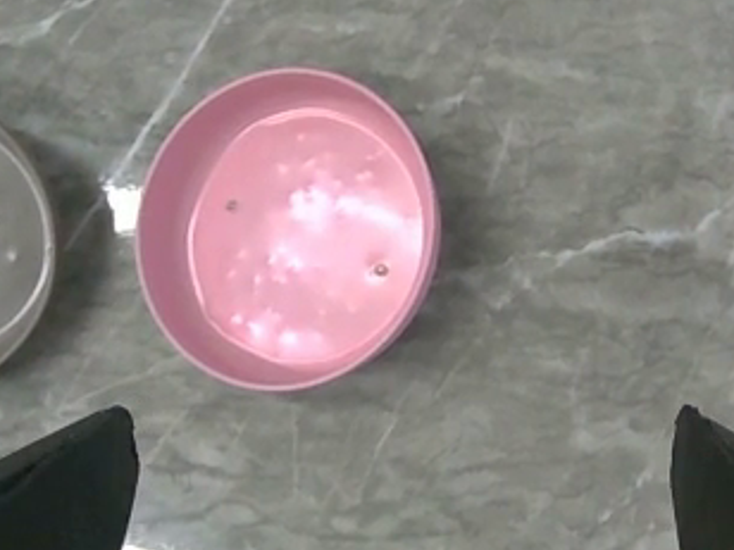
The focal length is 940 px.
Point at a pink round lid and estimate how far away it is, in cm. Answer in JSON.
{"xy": [287, 217], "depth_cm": 34.6}
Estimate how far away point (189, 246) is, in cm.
35.0
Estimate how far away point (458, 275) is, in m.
0.349
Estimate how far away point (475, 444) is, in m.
0.345
